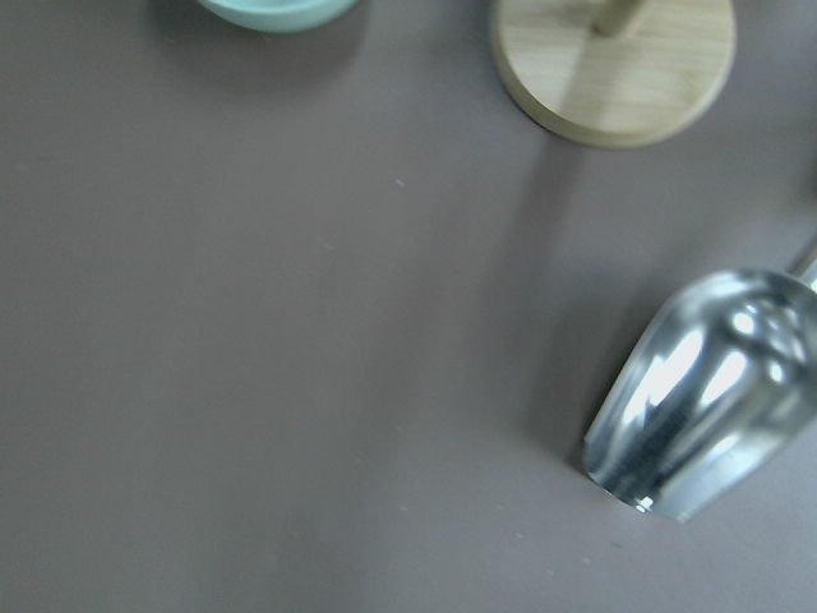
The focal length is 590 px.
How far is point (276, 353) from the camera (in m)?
0.34
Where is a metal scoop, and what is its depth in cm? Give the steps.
Pixel: (712, 390)
Edges: (660, 311), (778, 449)
Apparent size = √((778 − 660)² + (449 − 311)²) = 182 px
Actual size ≈ 9.5 cm
Depth = focal length × actual size ÷ apparent size = 590 × 9.5 ÷ 182 = 30.8 cm
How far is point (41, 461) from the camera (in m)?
0.33
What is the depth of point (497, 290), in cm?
34.9
